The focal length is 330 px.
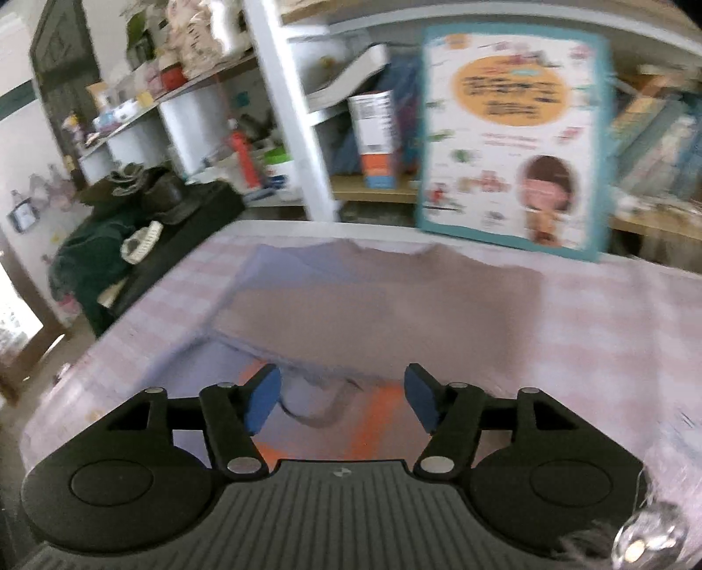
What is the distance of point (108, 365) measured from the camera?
0.362 meters

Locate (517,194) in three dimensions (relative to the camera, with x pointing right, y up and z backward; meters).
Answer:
(0.208, 0.116, -0.333)

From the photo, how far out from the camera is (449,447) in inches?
2.40

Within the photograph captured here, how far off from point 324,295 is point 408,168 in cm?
26.2

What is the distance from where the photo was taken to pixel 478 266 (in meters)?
0.318

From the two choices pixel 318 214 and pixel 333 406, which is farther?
pixel 318 214

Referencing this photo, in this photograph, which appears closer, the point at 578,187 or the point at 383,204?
the point at 578,187

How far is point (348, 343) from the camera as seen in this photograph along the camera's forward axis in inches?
11.16

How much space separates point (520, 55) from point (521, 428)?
1.321 ft

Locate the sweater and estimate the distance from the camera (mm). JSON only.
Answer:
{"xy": [373, 307], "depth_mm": 314}

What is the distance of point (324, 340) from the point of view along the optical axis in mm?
292

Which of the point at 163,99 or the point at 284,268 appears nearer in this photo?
the point at 284,268

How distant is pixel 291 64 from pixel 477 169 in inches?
11.36

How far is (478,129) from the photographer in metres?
0.332

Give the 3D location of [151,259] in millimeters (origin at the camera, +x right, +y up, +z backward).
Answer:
(-332, 58, -505)

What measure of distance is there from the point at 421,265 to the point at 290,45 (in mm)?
386

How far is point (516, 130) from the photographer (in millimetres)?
306

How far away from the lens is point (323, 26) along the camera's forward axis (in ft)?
1.320
